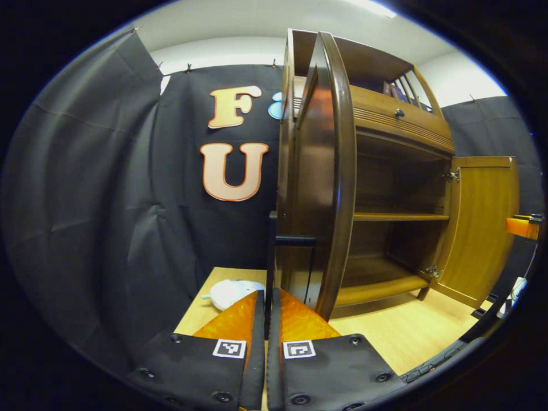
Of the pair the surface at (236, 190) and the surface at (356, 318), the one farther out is the surface at (236, 190).
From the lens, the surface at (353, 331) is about thirty-seven centimetres away.
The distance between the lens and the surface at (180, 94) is eighty-one centimetres.
